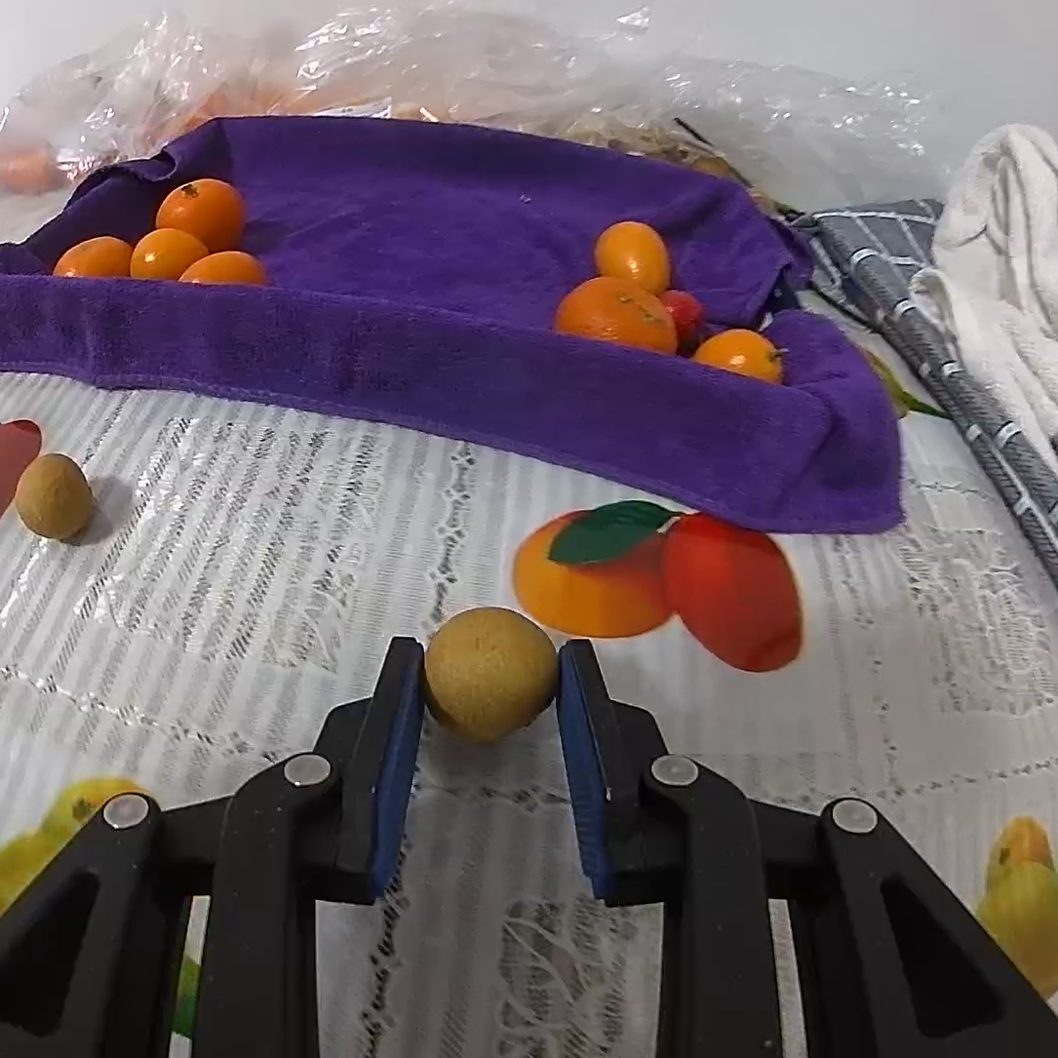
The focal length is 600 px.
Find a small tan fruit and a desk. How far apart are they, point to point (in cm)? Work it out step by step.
Small tan fruit: pixel (490, 685), depth ≈ 10.5 cm
Desk: pixel (282, 581), depth ≈ 14.6 cm
Difference across the image ≈ 5.5 cm
Depth difference = 14.6 - 10.5 = 4.1 cm
Straight-line distance = √(difference across the image² + depth difference²) = √(5.5² + 4.1²) = 6.9 cm
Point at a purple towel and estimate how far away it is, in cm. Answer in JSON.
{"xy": [401, 252], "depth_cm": 24.7}
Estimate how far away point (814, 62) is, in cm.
29.8
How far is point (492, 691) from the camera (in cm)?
10.5
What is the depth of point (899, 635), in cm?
15.0
